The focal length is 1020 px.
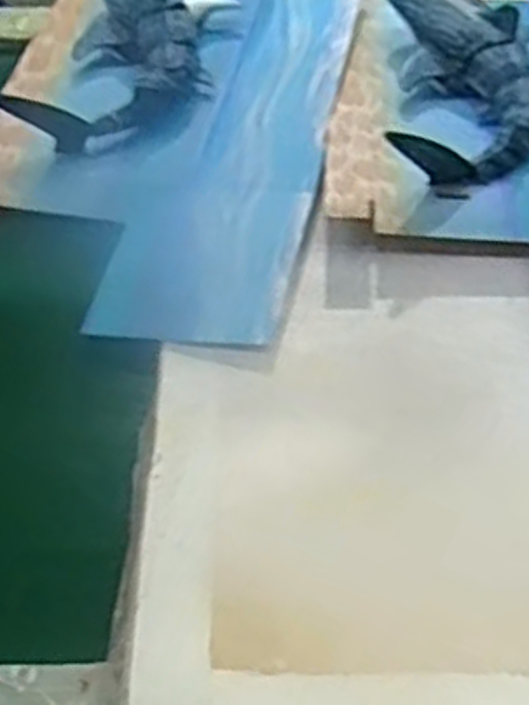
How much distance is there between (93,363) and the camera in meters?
0.660

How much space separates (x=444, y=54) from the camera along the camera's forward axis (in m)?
0.831

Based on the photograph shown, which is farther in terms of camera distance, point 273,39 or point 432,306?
point 273,39

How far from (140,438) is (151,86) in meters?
0.327

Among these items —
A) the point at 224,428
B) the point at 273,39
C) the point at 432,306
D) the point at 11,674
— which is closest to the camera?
the point at 11,674

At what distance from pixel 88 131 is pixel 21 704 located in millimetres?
461

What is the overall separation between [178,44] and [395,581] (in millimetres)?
478

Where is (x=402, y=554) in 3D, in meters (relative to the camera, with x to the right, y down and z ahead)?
(0.079, 0.116, 0.574)

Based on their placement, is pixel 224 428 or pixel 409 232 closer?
pixel 224 428

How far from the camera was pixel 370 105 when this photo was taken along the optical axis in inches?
32.43

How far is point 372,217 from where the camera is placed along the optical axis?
0.708 m

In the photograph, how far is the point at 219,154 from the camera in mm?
799

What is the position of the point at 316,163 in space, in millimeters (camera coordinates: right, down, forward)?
(39, -137, 769)

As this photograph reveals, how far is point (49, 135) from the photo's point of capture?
32.60 inches

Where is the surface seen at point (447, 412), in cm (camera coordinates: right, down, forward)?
(11.4, 3.8, 62.9)

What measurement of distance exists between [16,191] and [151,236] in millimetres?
123

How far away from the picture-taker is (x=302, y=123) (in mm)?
806

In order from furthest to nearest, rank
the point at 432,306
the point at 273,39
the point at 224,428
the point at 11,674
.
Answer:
1. the point at 273,39
2. the point at 432,306
3. the point at 224,428
4. the point at 11,674

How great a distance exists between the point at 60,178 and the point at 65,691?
16.88 inches

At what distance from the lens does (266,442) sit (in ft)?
1.993

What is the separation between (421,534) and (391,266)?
208 millimetres

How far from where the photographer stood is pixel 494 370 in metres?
0.648
